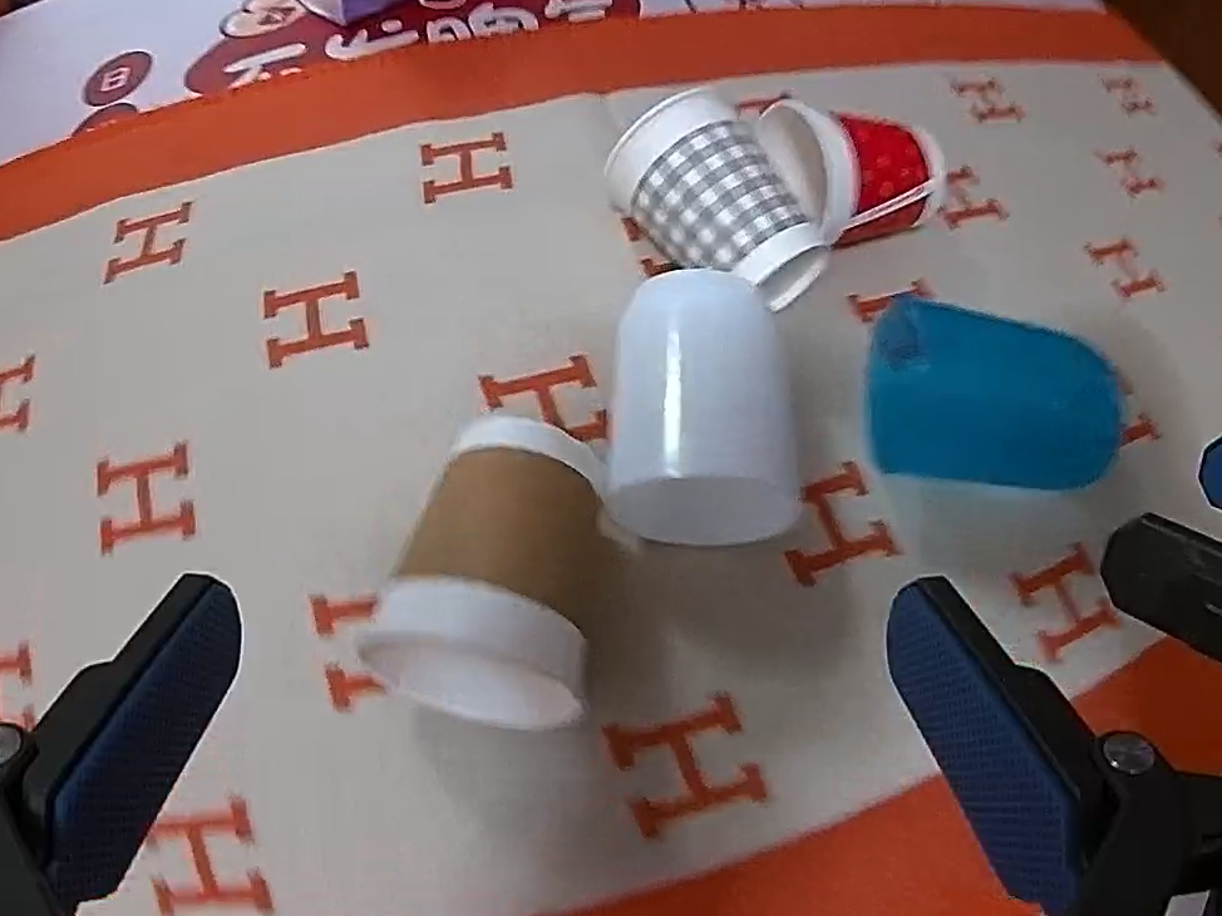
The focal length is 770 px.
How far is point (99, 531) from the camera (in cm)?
27.6
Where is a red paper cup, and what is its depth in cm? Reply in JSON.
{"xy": [886, 175], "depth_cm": 31.7}
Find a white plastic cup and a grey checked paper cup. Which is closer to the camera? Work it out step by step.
White plastic cup: at (704, 426), depth ≈ 24.4 cm
Grey checked paper cup: at (717, 193), depth ≈ 30.0 cm
Comparison: 24.4 < 30.0
Answer: white plastic cup
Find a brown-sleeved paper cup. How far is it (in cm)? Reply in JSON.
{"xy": [491, 582], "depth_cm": 20.5}
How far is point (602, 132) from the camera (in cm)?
40.5
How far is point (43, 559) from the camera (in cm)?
26.8
